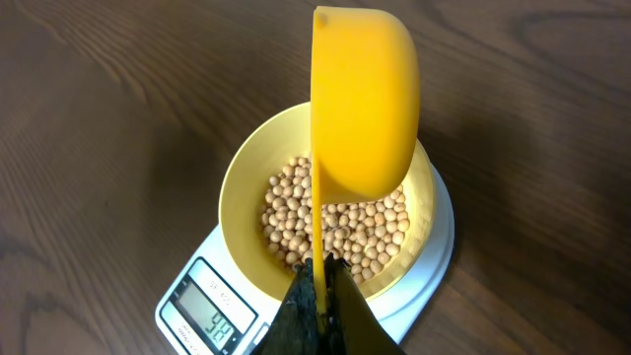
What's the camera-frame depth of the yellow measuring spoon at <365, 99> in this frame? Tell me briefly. I'd estimate 9.1 cm.
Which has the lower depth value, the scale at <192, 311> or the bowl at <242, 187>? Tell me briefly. That would be the bowl.
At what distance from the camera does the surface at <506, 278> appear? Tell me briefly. Looks like 20.7 cm.
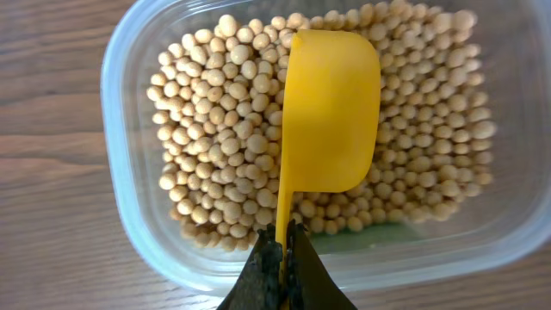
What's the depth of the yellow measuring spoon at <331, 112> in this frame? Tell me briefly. I'd estimate 9.7 cm.
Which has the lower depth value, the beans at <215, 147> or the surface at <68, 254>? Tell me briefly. That would be the beans at <215, 147>.
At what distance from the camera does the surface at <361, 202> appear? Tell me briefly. Looks like 11.8 cm.
